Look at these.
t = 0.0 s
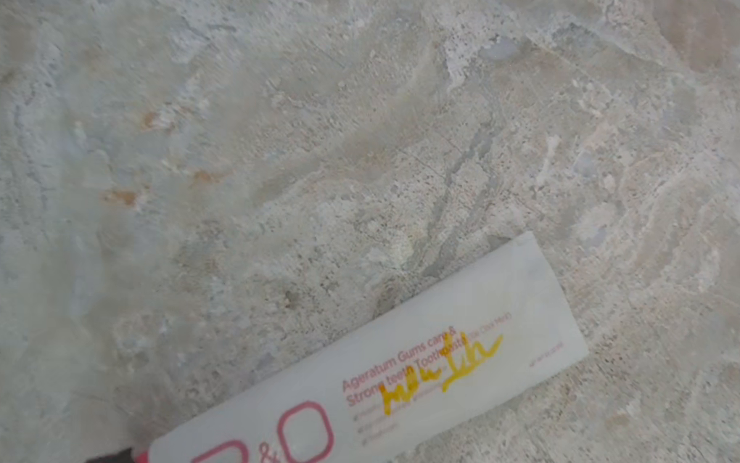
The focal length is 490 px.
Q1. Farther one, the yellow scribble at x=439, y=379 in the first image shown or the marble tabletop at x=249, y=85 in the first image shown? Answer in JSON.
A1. {"estimate": "marble tabletop"}

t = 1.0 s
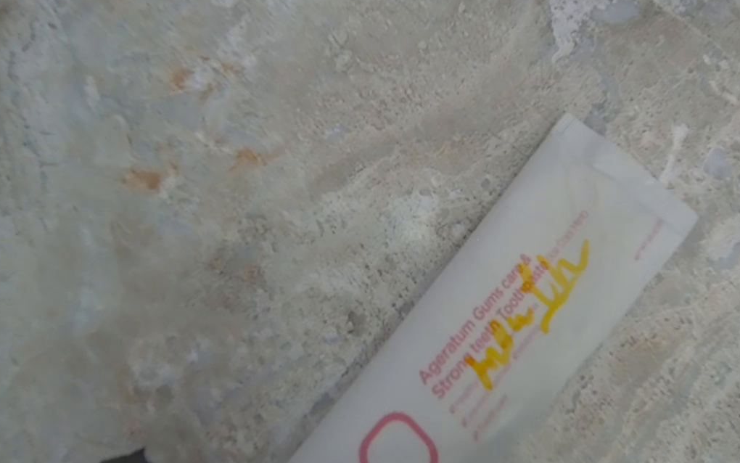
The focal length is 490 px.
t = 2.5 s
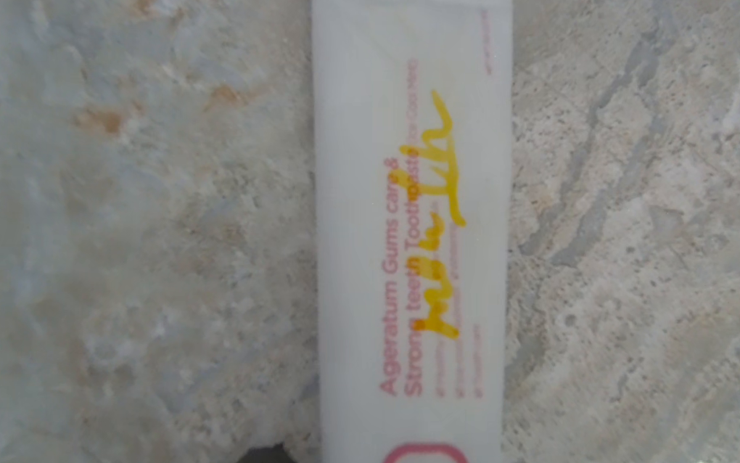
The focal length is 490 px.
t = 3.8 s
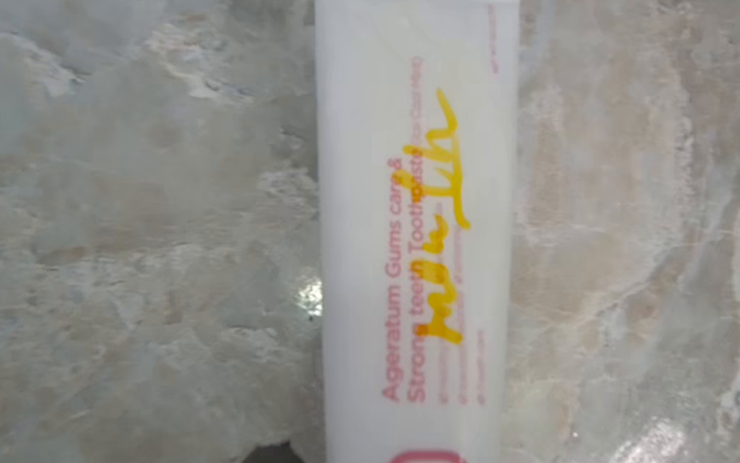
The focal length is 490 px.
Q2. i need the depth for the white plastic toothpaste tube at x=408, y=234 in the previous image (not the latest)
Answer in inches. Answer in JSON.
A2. {"estimate_in": 3.4}

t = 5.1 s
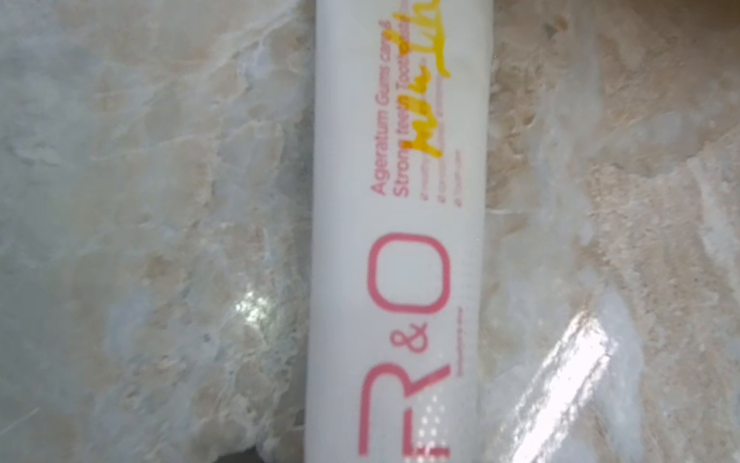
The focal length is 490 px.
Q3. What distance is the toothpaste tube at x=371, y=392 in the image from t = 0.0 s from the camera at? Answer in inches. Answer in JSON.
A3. {"estimate_in": 5.7}

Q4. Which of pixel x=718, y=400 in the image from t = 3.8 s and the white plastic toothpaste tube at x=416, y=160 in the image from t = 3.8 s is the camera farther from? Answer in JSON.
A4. {"estimate": "pixel x=718, y=400 in the image from t = 3.8 s"}

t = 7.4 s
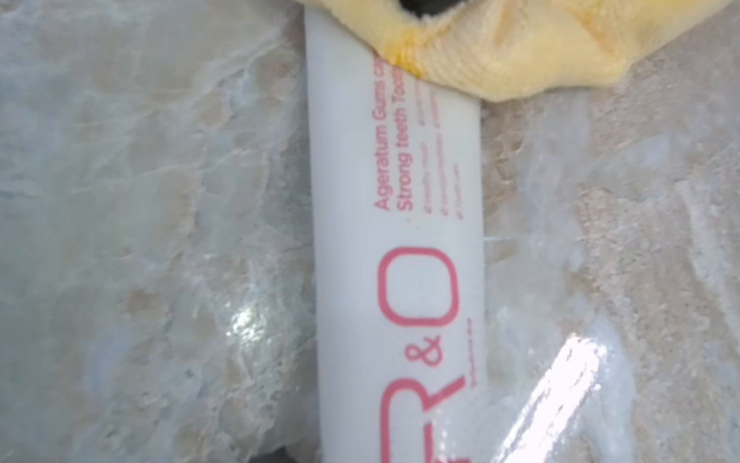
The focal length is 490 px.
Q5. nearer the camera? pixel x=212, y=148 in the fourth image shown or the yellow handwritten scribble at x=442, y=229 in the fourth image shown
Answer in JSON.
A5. {"estimate": "yellow handwritten scribble at x=442, y=229 in the fourth image shown"}

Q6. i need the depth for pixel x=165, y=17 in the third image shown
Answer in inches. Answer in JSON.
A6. {"estimate_in": 4.5}

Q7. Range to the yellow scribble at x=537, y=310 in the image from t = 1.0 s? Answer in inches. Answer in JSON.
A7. {"estimate_in": 5.4}

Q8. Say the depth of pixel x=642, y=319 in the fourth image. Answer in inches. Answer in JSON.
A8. {"estimate_in": 5.4}

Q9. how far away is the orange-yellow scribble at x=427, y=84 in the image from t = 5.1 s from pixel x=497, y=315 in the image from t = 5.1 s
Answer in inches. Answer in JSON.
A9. {"estimate_in": 2.0}

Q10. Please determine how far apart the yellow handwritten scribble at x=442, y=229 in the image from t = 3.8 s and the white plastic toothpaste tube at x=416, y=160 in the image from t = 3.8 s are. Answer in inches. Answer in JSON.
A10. {"estimate_in": 0.4}

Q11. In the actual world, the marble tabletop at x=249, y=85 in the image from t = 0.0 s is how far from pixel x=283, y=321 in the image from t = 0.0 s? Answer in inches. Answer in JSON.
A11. {"estimate_in": 3.3}

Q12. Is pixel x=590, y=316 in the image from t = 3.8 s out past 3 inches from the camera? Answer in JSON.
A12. {"estimate": true}

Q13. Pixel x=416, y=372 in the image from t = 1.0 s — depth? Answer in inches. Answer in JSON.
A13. {"estimate_in": 5.0}

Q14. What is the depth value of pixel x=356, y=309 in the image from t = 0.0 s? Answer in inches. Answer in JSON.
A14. {"estimate_in": 6.8}

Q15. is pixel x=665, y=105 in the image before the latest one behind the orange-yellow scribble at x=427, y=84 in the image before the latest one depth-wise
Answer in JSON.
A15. {"estimate": true}

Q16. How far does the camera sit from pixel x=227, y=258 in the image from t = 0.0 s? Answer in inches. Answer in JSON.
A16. {"estimate_in": 6.7}

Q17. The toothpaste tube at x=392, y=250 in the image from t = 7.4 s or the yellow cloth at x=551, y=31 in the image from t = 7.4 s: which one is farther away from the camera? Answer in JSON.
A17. {"estimate": "yellow cloth"}

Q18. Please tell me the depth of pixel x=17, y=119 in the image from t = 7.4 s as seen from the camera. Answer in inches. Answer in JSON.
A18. {"estimate_in": 4.4}

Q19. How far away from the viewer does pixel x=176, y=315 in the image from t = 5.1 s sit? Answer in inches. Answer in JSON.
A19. {"estimate_in": 4.2}

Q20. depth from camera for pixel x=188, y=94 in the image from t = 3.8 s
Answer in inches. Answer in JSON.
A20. {"estimate_in": 5.6}

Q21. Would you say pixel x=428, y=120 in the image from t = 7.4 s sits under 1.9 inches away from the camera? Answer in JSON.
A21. {"estimate": false}

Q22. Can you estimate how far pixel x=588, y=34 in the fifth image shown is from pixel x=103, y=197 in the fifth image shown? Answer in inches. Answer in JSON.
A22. {"estimate_in": 5.1}

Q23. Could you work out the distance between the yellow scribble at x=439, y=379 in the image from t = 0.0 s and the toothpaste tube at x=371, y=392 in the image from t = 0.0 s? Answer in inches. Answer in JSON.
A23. {"estimate_in": 0.9}

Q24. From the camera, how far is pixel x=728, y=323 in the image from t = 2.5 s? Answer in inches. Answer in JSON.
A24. {"estimate_in": 4.5}

